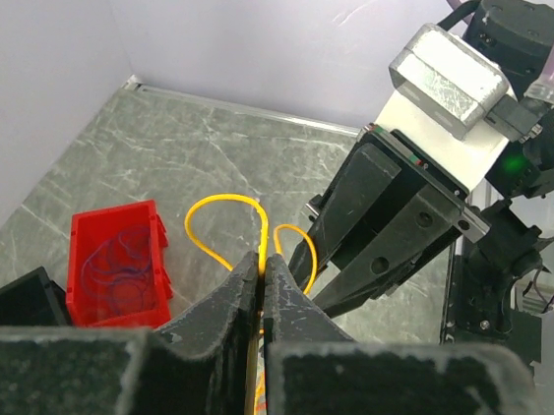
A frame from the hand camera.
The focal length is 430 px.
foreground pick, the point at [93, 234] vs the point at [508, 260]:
the point at [508, 260]
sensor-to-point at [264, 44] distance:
0.78 metres
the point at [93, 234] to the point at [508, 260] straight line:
0.56 metres
